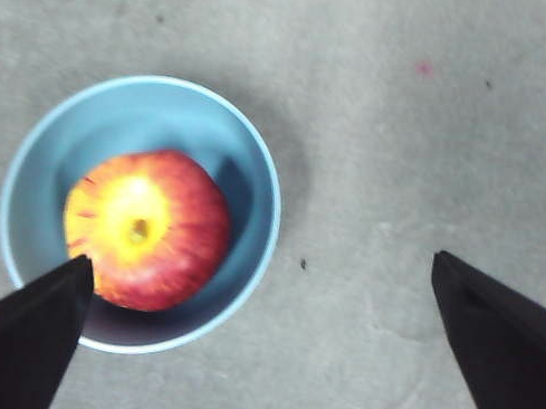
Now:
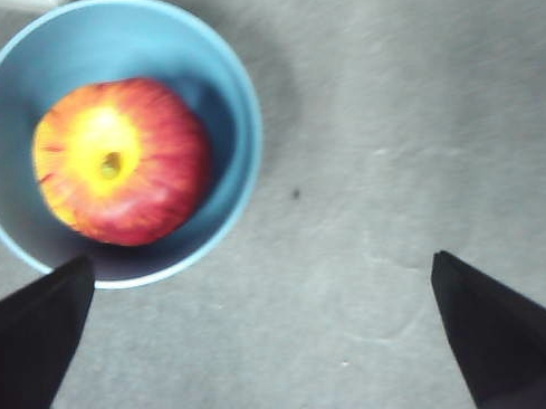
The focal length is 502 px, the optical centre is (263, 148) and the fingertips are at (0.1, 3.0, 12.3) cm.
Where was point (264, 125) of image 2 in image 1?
[280, 197]
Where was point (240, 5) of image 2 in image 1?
[258, 85]
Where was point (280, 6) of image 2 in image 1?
[294, 87]
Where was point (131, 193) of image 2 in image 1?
[157, 260]
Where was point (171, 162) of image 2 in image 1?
[196, 231]
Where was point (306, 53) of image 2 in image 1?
[316, 131]
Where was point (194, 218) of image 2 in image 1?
[209, 285]
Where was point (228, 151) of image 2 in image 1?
[244, 221]
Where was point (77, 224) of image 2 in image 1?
[101, 288]
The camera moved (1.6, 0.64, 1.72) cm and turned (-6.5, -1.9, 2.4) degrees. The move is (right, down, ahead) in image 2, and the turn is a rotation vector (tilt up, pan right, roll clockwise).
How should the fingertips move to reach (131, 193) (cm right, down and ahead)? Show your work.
In image 1: (157, 260)
Lens distortion: small
With the camera's turn undone = (157, 260) rotated by (6.5, 1.9, -2.4) degrees = (180, 205)
Disparity in x = 180 - 131 = 49 px
Pixels from centre = 180 - 263 = -83 px
Depth = (focal length * move right - pixels from centre * move ahead) / disparity = (502 * 1.6 - (-83) * 1.72) / 49 = (803.2 - (-142.76)) / 49 = 945.96 / 49 = 19.3 cm
Right of the camera = (x - centre x) * depth / focal length = (131 - 263) * 19.3 / 502 = -5.1 cm
Down from the camera = (y - centre y) * depth / focal length = (193 - 148) * 19.3 / 502 = 1.7 cm
Offset = (right, down, depth) - fingertips = (-5.1, 1.7, 19.3) - (0.1, 3.0, 12.3) = (-5.2, -1.3, 7.0) cm
Between the fingers? no
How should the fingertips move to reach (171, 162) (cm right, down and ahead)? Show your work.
In image 1: (196, 231)
Lens distortion: small
With the camera's turn undone = (196, 231) rotated by (6.5, 1.9, -2.4) degrees = (216, 175)
Disparity in x = 216 - 171 = 45 px
Pixels from centre = 216 - 263 = -47 px
Depth = (focal length * move right - pixels from centre * move ahead) / disparity = (502 * 1.6 - (-47) * 1.72) / 45 = (803.2 - (-80.84)) / 45 = 884.04 / 45 = 19.6 cm
Right of the camera = (x - centre x) * depth / focal length = (171 - 263) * 19.6 / 502 = -3.6 cm
Down from the camera = (y - centre y) * depth / focal length = (162 - 148) * 19.6 / 502 = 0.5 cm
Offset = (right, down, depth) - fingertips = (-3.6, 0.5, 19.6) - (0.1, 3.0, 12.3) = (-3.7, -2.5, 7.3) cm
Between the fingers? no
